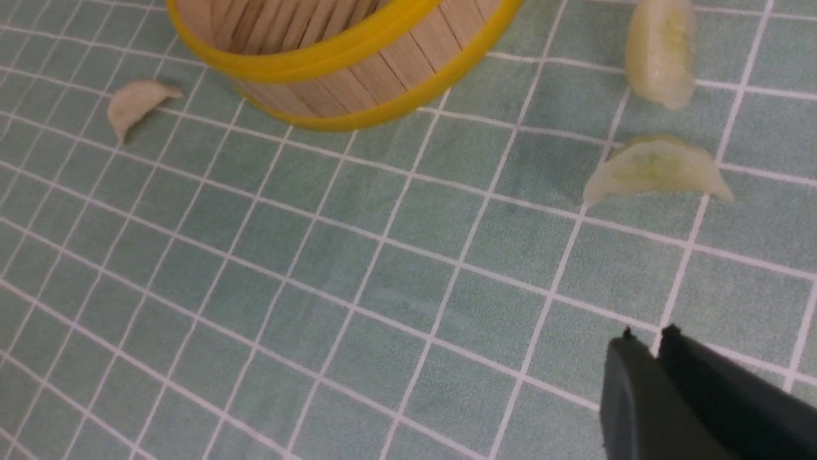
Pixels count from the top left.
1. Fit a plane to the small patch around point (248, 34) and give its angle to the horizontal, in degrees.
18
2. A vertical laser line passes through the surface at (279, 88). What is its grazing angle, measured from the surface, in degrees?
3
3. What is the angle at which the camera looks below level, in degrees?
58
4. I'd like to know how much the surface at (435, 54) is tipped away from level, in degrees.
89
